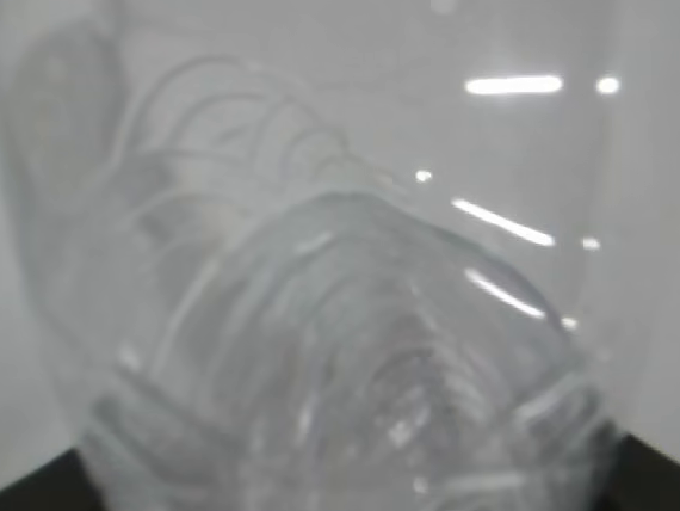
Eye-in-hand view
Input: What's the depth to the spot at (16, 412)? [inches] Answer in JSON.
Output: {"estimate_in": 10.7}
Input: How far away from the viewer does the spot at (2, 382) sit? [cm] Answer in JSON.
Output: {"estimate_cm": 27.1}
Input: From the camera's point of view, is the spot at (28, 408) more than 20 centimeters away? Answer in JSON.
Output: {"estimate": true}
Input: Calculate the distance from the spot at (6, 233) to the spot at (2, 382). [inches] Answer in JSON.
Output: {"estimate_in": 3.1}
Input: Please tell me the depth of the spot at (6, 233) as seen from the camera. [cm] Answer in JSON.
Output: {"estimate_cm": 30.4}
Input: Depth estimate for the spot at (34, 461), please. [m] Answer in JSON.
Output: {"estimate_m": 0.268}
